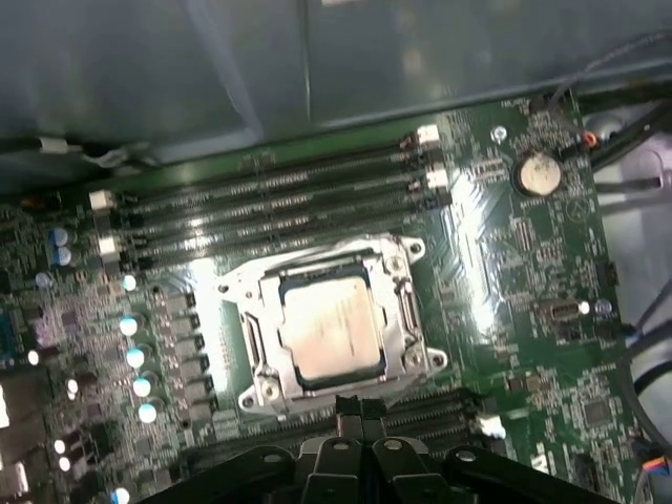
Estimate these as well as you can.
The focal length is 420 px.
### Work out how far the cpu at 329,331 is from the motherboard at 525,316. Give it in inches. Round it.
4 in

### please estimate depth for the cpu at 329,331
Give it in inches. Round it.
8 in

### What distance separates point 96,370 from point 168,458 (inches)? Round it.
2 in

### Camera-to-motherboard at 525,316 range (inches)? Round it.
8 in

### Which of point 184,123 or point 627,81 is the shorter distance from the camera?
Point 184,123

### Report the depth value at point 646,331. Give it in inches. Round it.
9 in

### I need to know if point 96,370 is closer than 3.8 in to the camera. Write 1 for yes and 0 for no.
0

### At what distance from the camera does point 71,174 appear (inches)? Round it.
7 in

